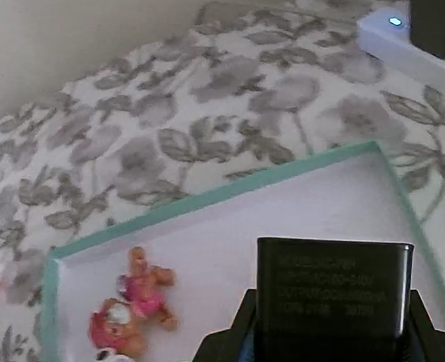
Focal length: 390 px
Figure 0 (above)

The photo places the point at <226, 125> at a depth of 36.3 centimetres.
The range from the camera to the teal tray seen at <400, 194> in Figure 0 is 24.2 centimetres.
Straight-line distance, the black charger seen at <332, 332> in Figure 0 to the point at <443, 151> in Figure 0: 23.9 centimetres.
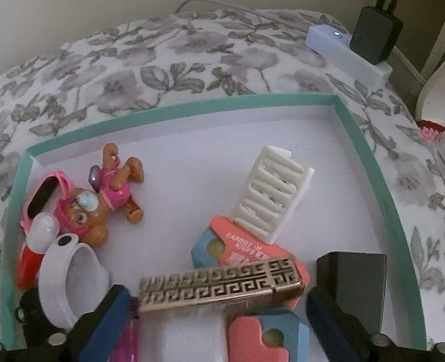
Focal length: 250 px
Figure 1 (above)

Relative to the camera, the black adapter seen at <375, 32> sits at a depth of 20.8 centimetres.
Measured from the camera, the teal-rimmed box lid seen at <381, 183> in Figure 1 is 16.1 centimetres away.
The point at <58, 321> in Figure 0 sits 30.5 centimetres from the camera.
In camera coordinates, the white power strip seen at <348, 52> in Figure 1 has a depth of 25.4 centimetres.
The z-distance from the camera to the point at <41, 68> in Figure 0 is 56.3 centimetres.
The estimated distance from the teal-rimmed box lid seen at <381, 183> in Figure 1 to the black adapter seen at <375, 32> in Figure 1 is 18.5 centimetres.
